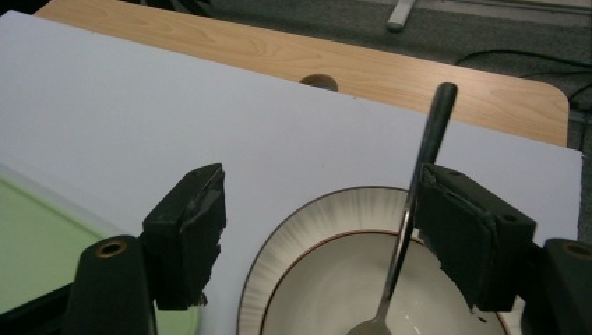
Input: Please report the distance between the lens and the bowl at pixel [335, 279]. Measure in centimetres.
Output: It's roughly 19.3 centimetres from the lens.
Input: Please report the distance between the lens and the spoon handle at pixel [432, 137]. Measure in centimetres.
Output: It's roughly 13.4 centimetres from the lens.
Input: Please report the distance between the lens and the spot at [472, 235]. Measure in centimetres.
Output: It's roughly 7.4 centimetres from the lens.
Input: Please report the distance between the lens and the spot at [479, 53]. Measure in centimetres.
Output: It's roughly 114.8 centimetres from the lens.
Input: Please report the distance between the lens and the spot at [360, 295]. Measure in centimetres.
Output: It's roughly 19.7 centimetres from the lens.
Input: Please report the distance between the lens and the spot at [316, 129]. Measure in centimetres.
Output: It's roughly 29.8 centimetres from the lens.
